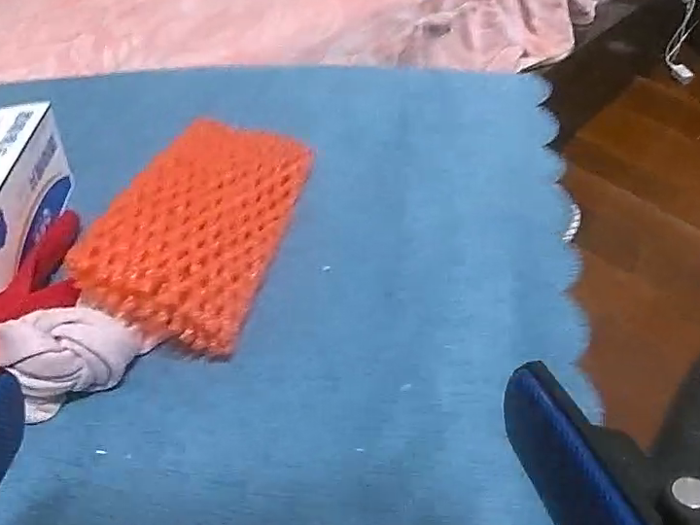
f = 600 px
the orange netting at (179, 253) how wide It's about 6.6 centimeters across.
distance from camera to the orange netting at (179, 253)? About 22.1 centimeters.
